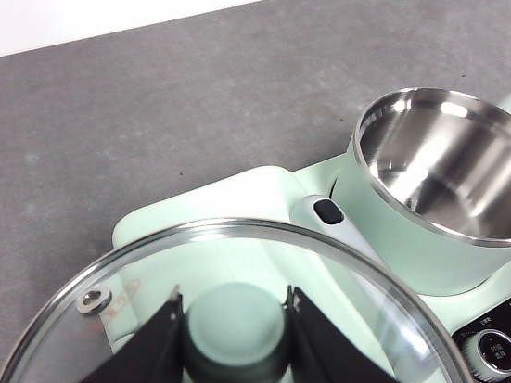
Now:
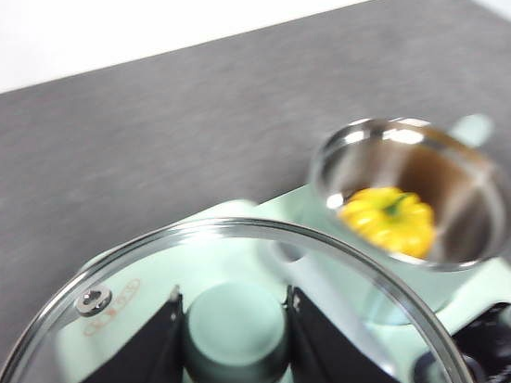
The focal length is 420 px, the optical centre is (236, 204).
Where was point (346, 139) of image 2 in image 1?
[387, 108]
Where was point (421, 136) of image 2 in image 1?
[465, 110]
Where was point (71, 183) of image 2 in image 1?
[104, 142]
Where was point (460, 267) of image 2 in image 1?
[505, 243]
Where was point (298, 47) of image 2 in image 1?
[333, 15]
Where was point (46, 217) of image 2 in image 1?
[80, 174]
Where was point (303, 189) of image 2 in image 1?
[337, 159]
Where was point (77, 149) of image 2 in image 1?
[109, 109]
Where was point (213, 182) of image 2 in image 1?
[244, 148]
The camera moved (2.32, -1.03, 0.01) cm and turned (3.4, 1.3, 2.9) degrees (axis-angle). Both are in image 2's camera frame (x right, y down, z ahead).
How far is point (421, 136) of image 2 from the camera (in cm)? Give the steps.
Match in image 1: (465, 110)
Lens distortion: small
Corrected for the turn = (465, 110) rotated by (-3.4, -1.3, -2.9) degrees = (446, 126)
Parallax in x = 446 - 421 = 25 px
Pixels from centre = 446 - 236 = 210 px
Depth = (focal length * move right - pixels from centre * move ahead) / parallax = (420 * 2.32 - 210 * 0.01) / 25 = (974.4 - 2.1) / 25 = 972.3 / 25 = 38.9 cm
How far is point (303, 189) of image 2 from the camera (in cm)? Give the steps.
Match in image 1: (337, 159)
Lens distortion: small
Corrected for the turn = (337, 159) rotated by (-3.4, -1.3, -2.9) degrees = (325, 179)
Parallax in x = 325 - 303 = 22 px
Pixels from centre = 325 - 236 = 89 px
Depth = (focal length * move right - pixels from centre * move ahead) / parallax = (420 * 2.32 - 89 * 0.01) / 22 = (974.4 - 0.89) / 22 = 973.51 / 22 = 44.3 cm
